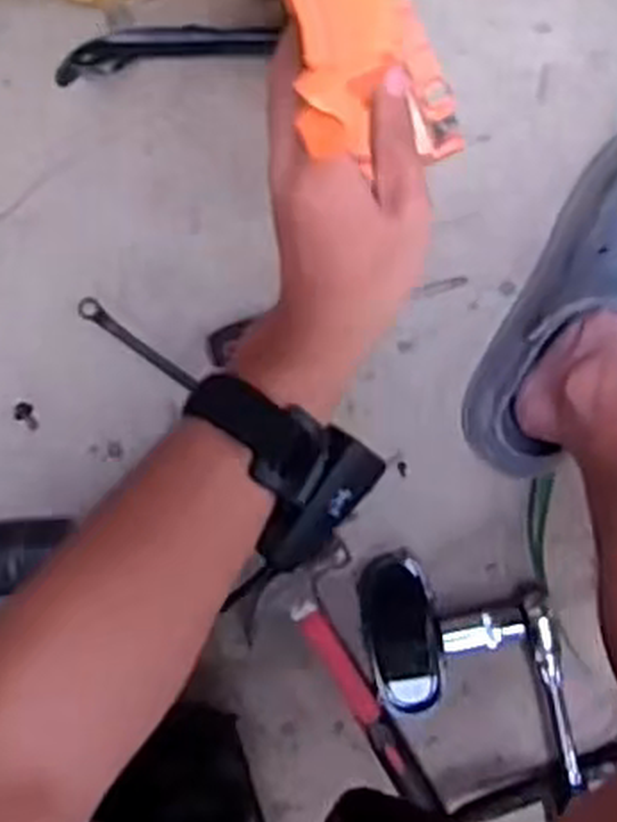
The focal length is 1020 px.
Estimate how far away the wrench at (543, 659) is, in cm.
79.5
